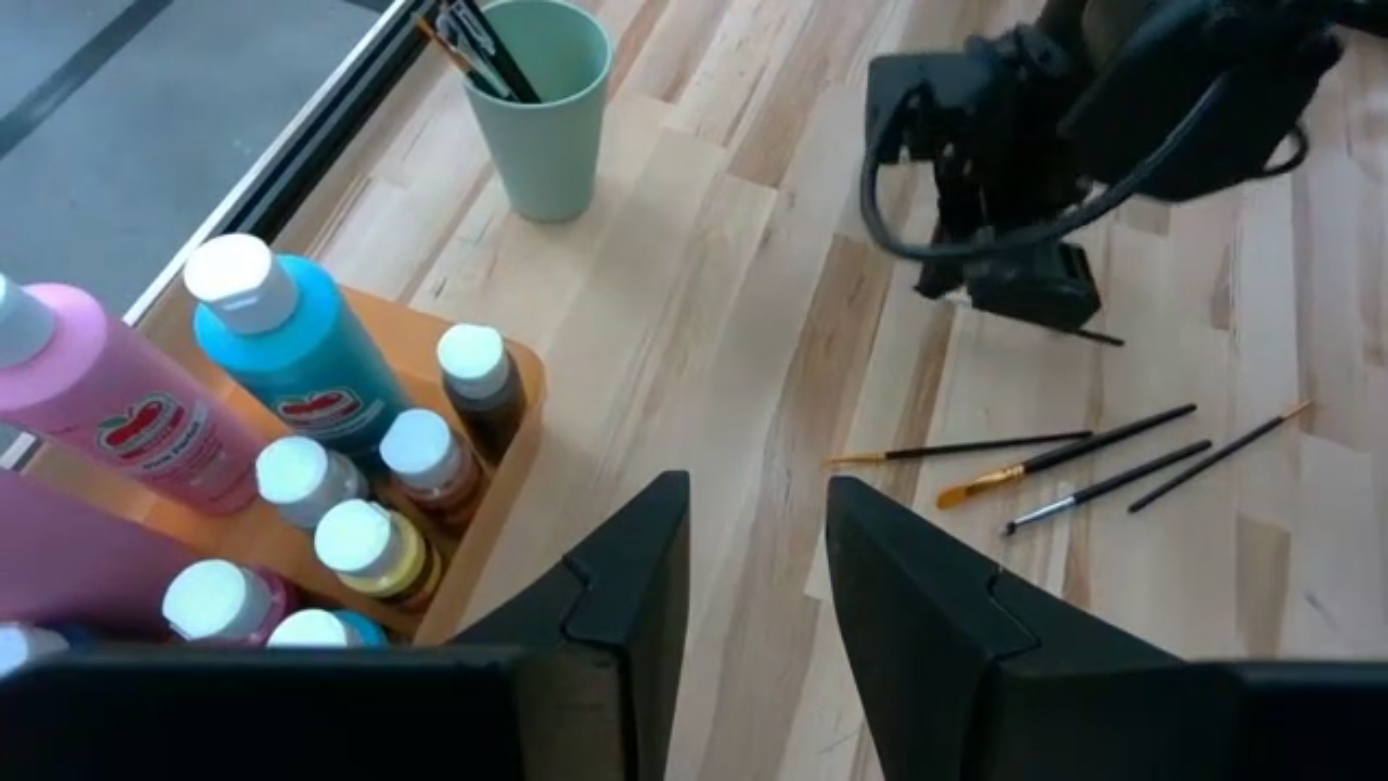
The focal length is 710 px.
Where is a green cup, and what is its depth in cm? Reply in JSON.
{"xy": [543, 109], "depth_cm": 35.1}
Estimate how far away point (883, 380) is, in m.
0.419
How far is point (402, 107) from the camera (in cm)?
47.2
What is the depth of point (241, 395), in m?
0.379
